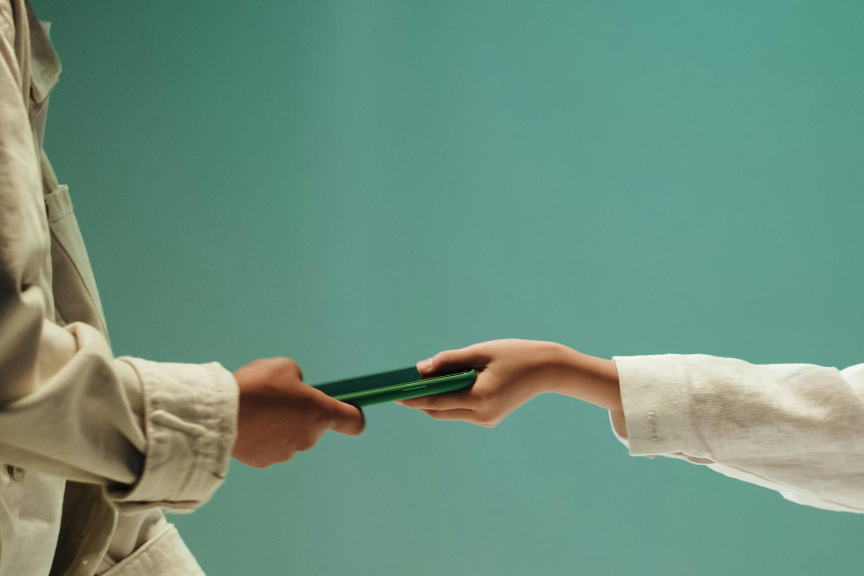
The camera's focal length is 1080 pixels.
please estimate depth for the shirt cuff at pixel 182,434
Reply in plain English. 30.5 inches, roughly.
If I drew a straight line from the green mobile phone at pixel 395,385 to the shirt cuff at pixel 182,434, how long would it be? Reply in plain English. Looks like 9.4 inches.
